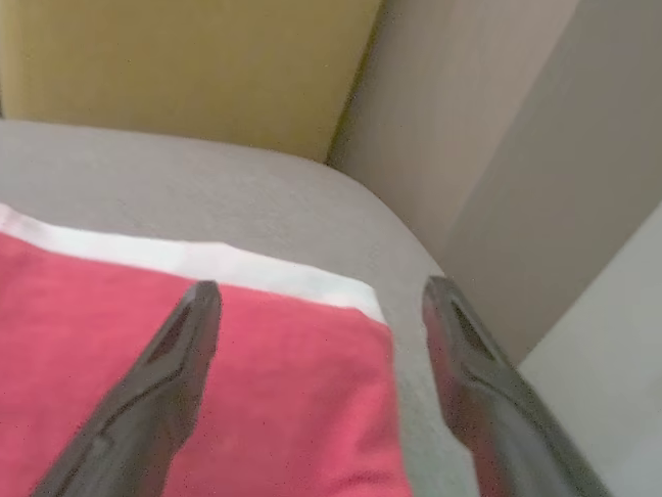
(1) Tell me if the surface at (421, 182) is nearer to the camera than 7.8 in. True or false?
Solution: false
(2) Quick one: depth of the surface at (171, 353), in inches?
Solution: 3.4 in
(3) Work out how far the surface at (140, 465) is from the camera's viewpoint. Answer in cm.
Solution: 6.8 cm
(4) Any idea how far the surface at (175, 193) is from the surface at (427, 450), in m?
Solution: 0.207 m
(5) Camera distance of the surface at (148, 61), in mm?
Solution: 384 mm
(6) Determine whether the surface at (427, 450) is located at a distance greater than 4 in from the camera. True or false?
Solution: true
